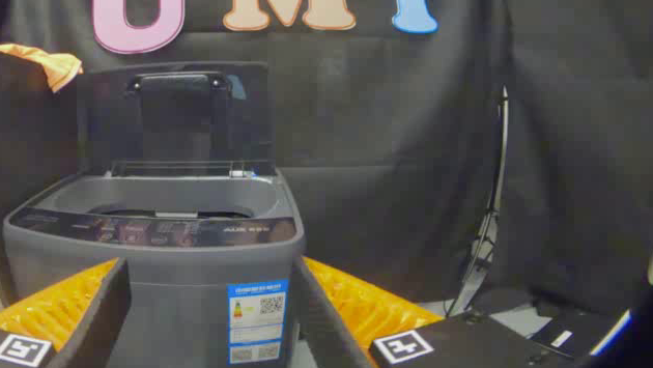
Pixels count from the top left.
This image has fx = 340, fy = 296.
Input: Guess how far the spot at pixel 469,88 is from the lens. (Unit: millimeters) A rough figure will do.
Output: Roughly 1002 mm.
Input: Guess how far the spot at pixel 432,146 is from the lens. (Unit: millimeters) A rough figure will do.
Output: Roughly 1016 mm.
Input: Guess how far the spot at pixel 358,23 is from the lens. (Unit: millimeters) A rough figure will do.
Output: Roughly 862 mm.
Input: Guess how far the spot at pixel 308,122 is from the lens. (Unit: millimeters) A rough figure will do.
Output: Roughly 896 mm.
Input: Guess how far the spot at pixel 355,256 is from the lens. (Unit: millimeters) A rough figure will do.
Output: Roughly 1055 mm.
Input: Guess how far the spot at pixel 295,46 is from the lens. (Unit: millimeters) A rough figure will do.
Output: Roughly 831 mm.
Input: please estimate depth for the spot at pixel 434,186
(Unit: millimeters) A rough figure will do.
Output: It's roughly 1058 mm from the lens.
